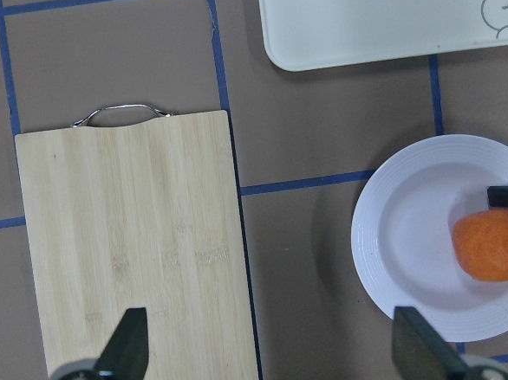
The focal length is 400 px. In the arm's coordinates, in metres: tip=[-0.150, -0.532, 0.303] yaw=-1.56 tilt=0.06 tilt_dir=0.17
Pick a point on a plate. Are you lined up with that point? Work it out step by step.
Plate: pixel (434, 183)
Spot straight below the gripper: (249, 211)
Offset right in the picture ≈ 0.204 m
Offset up in the picture ≈ 0.034 m
Picture right, in the arm's axes = (cos(yaw), sin(yaw)) = (cos(-1.56), sin(-1.56)) = (0.011, -1.000)
Picture up, in the arm's axes = (-sin(yaw), cos(yaw)) = (1.000, 0.011)
Move = offset right * picture right + offset up * picture up = 0.204 * (0.011, -1.000) + 0.034 * (1.000, 0.011) = (0.036, -0.204) m
Target = tip + move = (-0.150, -0.532) + (0.036, -0.204) = (-0.114, -0.736) m
Distance to move = sqrt(0.036^2 + (-0.204)^2) = 0.207 m
Lined up (within 0.02 m)? 0.207 >= 0.02, so no
